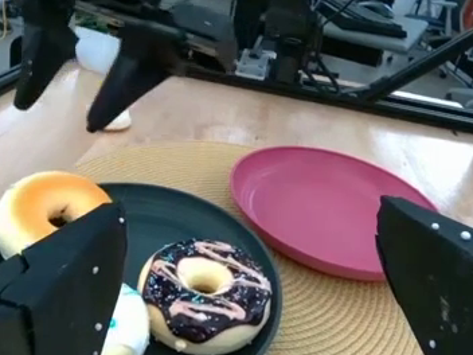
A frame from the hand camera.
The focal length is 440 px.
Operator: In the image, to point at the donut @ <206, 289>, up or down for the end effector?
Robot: down
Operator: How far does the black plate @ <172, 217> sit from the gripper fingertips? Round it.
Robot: 26 cm
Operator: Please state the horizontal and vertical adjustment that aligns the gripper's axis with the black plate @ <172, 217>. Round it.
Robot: 4 cm left / 13 cm down
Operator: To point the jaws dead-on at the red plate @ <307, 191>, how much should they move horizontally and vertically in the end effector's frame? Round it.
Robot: 9 cm right / 15 cm down
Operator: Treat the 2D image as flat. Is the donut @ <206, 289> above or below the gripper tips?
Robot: below
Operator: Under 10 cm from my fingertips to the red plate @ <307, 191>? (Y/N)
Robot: N
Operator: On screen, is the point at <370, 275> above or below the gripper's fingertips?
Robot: below
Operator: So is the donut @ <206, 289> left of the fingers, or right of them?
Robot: left
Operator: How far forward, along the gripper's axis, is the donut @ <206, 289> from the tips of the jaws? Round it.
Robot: 12 cm
